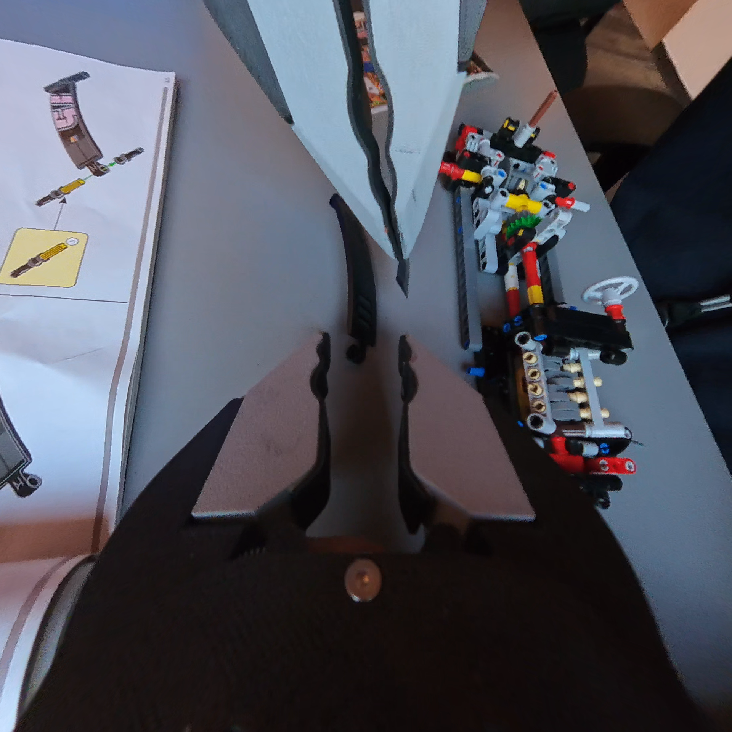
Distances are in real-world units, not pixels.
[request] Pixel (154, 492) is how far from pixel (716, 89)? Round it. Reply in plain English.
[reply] The straight-line distance between pixel (716, 89) and pixel (154, 492) is 0.39 meters.
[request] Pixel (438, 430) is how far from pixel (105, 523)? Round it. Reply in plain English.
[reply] The straight-line distance between pixel (105, 523) and pixel (438, 430) is 0.13 meters.
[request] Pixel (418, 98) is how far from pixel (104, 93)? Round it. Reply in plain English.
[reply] The straight-line distance between pixel (104, 93) and pixel (418, 98) is 0.19 meters.
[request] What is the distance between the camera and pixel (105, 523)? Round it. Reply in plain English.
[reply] Along the camera's viewing axis, pixel (105, 523) is 0.11 meters out.
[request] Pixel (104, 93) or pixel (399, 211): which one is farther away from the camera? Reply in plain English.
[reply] Between pixel (104, 93) and pixel (399, 211), the greater distance from the camera belongs to pixel (104, 93).
